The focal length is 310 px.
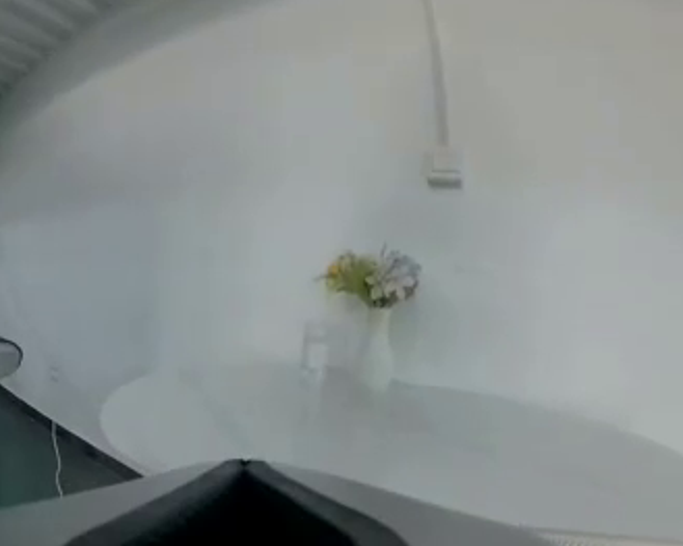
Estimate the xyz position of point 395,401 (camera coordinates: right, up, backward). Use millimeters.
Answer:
(133, -289, -703)

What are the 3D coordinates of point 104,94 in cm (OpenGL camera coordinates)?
(-112.7, 97.3, -121.3)

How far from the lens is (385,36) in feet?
3.092

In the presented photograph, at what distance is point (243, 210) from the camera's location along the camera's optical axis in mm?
990

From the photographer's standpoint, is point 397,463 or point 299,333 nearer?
point 397,463

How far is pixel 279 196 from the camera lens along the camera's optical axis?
970 millimetres

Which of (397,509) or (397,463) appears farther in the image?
(397,463)

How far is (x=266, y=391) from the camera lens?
2.177 feet

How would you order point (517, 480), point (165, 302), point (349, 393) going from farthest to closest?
point (165, 302) > point (349, 393) > point (517, 480)

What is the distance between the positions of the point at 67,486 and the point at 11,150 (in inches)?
93.90

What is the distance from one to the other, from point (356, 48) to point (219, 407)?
1.120 meters

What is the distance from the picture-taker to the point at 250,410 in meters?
0.556

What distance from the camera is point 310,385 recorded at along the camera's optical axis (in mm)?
752

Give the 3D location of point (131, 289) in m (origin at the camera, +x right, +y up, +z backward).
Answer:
(-0.833, -0.052, -1.073)

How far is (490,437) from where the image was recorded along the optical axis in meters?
0.559

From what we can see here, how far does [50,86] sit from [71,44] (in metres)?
0.321

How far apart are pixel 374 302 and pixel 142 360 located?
94.6 centimetres

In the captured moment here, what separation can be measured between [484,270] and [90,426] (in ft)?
5.835

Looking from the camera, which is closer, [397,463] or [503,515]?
[503,515]

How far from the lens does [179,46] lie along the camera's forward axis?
1.121m

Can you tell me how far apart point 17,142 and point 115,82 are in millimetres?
1189

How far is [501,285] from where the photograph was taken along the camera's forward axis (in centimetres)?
83.3

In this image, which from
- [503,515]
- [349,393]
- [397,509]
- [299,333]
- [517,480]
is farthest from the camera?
[299,333]
